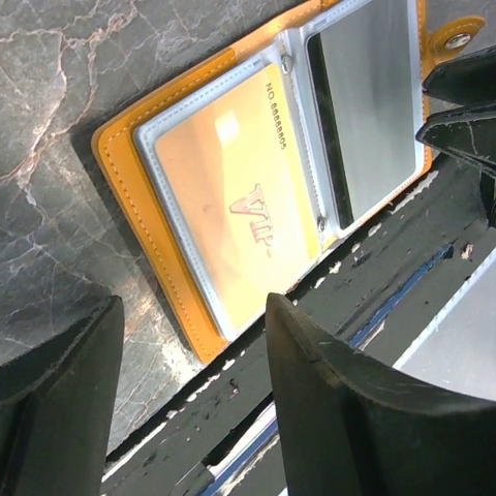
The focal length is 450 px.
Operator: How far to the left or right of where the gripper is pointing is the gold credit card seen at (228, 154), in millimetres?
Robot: right by 12
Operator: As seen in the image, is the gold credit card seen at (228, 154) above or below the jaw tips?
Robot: above
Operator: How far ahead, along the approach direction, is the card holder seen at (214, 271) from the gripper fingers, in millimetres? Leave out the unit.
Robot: 15
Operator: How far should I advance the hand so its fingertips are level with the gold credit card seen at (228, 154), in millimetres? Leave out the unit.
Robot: 37
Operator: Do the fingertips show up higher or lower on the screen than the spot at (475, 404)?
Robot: higher
